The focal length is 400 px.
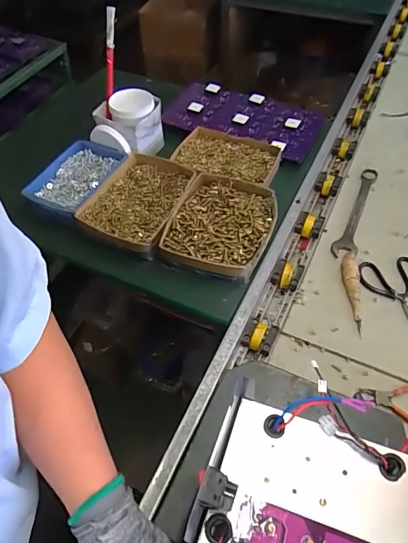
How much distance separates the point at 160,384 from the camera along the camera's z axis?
133.0cm

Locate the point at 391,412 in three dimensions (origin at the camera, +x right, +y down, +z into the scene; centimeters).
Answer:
(30.1, 22.7, 64.8)

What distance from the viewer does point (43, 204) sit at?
2.545 ft

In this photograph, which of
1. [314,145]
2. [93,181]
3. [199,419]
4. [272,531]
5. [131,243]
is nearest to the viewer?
[272,531]

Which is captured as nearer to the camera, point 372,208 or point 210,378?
point 210,378

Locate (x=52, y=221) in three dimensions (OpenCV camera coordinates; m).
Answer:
(-0.290, -0.096, 0.770)

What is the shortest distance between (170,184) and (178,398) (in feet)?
2.486

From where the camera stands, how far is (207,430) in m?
0.558

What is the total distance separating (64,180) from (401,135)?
3.043ft

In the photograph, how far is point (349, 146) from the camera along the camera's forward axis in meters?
1.020

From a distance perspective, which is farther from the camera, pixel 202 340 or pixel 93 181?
pixel 202 340

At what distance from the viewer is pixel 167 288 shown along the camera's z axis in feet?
2.375

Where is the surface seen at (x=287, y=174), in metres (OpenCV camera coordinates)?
(0.184, -0.213, 0.886)

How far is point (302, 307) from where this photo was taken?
78.0cm

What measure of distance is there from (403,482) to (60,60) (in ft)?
4.378

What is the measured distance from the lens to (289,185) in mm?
865

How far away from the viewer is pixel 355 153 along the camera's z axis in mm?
1040

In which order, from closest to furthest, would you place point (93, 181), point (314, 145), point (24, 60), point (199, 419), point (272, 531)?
point (272, 531)
point (199, 419)
point (93, 181)
point (314, 145)
point (24, 60)

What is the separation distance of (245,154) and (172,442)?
2.007 feet

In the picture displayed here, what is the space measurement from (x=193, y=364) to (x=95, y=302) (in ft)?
1.341

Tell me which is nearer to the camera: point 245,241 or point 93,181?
point 245,241

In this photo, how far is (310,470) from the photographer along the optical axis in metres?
0.406

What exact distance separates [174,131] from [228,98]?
0.580 ft
